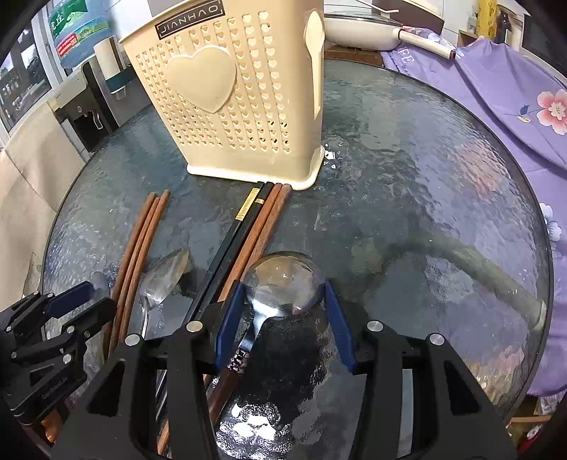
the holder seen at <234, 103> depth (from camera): 12.1 centimeters
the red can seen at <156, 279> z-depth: Not in this picture
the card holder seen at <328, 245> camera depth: No card holder in view
